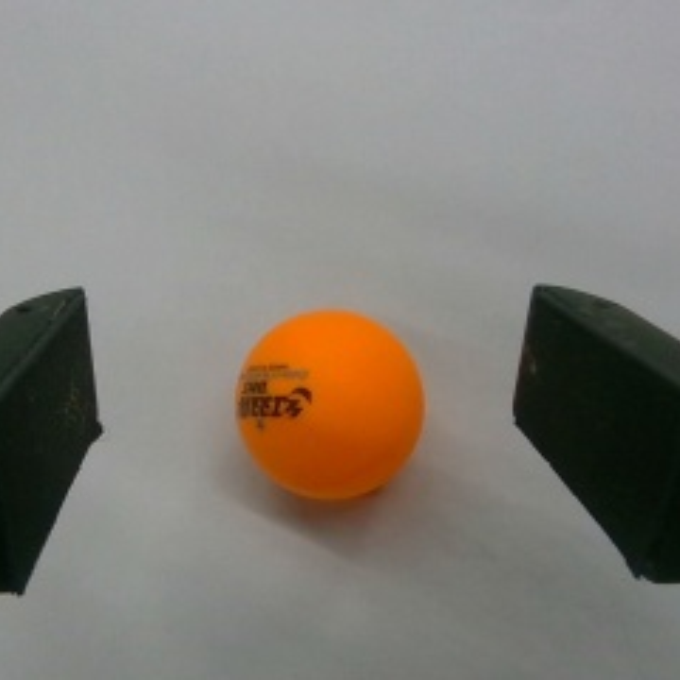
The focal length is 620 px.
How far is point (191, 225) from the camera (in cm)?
19.1
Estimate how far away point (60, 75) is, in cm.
24.2
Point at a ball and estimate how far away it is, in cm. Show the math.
Pixel: (330, 406)
Endpoints: (330, 310), (330, 500)
Span in the image = 500 - 310 = 190 px
Physical span: about 3.8 cm
Depth = focal length * physical span / span in the image = 620 * 3.8 / 190 = 12.4 cm
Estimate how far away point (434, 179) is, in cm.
18.4
